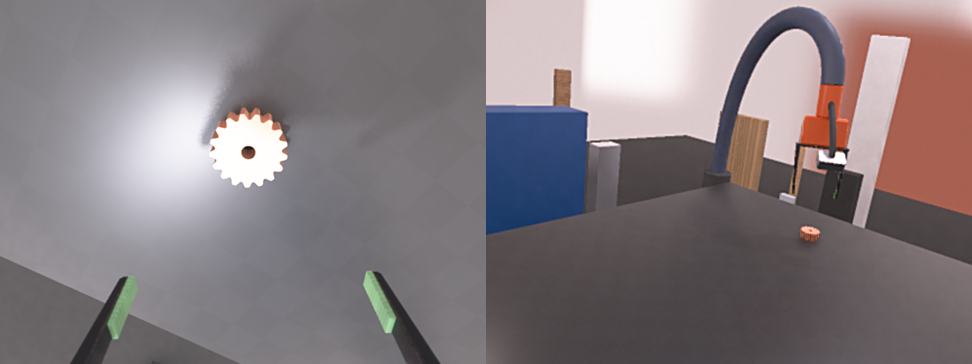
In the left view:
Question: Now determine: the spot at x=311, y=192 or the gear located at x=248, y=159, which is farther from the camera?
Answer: the spot at x=311, y=192

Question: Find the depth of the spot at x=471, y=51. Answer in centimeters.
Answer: about 16.2 centimeters

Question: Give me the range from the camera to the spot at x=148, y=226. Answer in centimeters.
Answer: about 22.1 centimeters

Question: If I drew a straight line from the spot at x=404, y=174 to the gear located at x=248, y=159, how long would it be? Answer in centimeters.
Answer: about 10.5 centimeters

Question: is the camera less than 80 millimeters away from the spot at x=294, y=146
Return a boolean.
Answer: false

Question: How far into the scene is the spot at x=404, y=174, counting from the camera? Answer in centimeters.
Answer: about 19.6 centimeters

